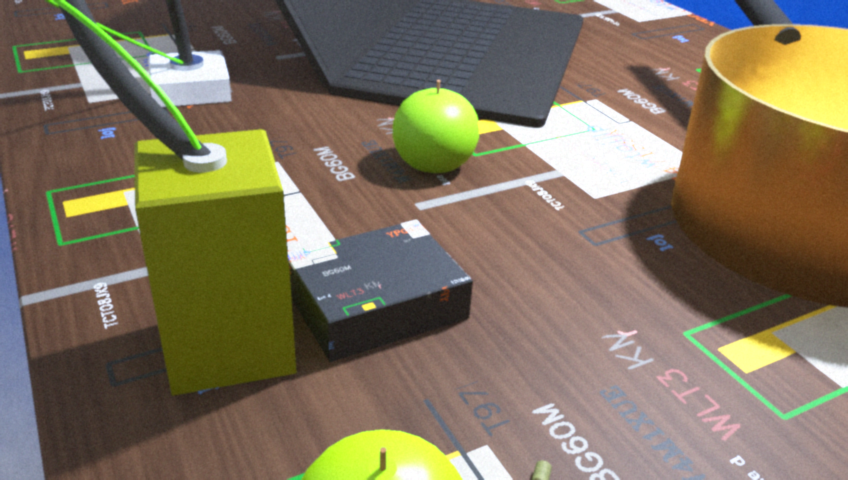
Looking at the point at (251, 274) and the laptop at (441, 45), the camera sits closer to the point at (251, 274).
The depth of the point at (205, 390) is 0.399 m.
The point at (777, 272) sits 0.486 m from the camera.
